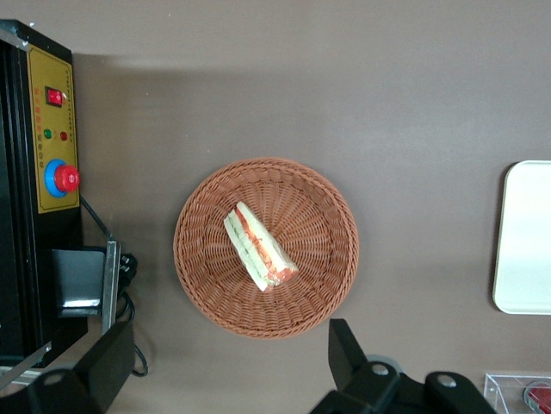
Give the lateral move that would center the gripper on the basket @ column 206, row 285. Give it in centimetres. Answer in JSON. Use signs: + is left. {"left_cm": 10.7}
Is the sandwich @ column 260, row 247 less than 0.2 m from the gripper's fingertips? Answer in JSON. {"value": false}
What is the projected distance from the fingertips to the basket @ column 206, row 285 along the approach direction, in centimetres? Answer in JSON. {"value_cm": 38.4}
